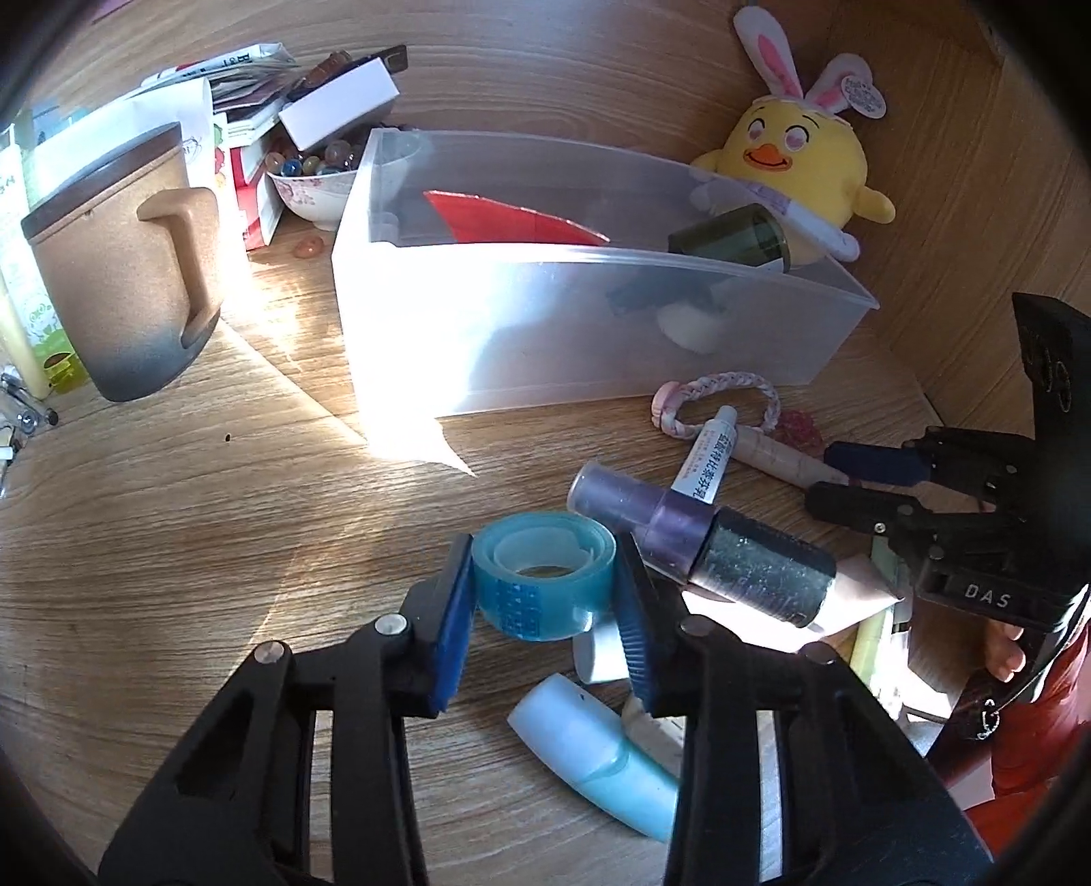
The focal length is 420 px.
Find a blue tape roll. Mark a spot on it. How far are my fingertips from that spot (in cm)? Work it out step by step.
Where the fingertips would meet: at (544, 550), depth ≈ 13.1 cm
Blue tape roll: at (562, 591), depth ≈ 9.4 cm
Ahead = object depth − fingertip depth = 9.4 − 13.1 = -3.7 cm
Right of the fingertips ≈ 0.4 cm
Down from the fingertips ≈ 0.1 cm
Total distance = √(ahead² + right² + down²) = √((-3.7)² + 0.4² + 0.1²) = 3.7 cm
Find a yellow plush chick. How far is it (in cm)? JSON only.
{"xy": [785, 146], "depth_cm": 24.7}
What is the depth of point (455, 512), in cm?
13.9
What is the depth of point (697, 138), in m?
0.332
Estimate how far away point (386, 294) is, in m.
0.102
